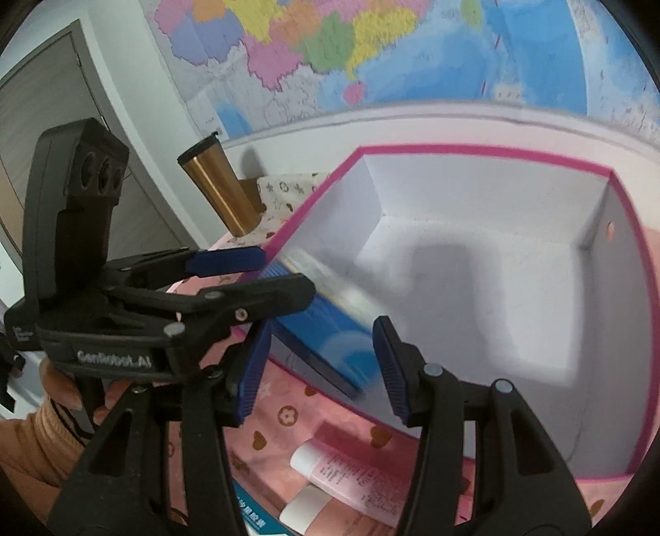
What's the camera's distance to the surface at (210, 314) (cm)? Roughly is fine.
Its depth is about 8 cm.
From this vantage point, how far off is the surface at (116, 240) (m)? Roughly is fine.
Around 1.00 m.
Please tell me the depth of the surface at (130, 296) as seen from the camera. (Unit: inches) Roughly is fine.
The camera is 3 in from the surface at (130, 296).
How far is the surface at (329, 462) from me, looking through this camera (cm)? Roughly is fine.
Its depth is about 13 cm.
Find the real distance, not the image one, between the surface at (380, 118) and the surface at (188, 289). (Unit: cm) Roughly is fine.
Best guess: 41 cm.
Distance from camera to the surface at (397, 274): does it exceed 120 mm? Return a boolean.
True
